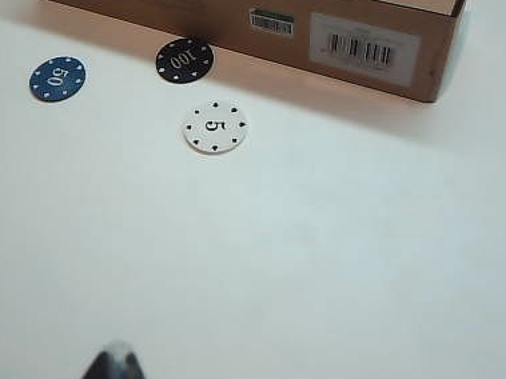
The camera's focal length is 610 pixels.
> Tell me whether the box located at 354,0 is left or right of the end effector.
Right, as far as I can tell.
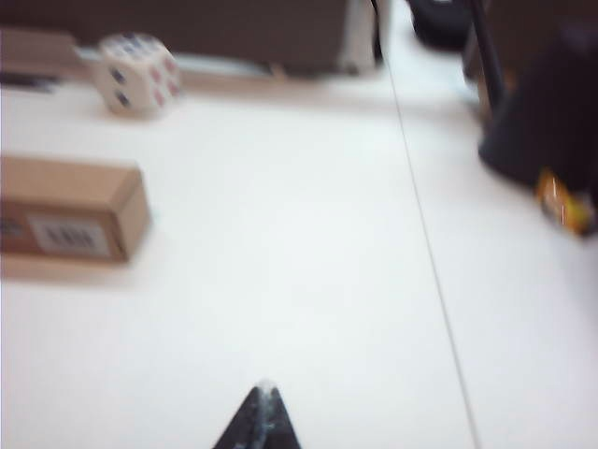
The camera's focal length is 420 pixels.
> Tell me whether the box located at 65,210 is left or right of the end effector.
Left, as far as I can tell.
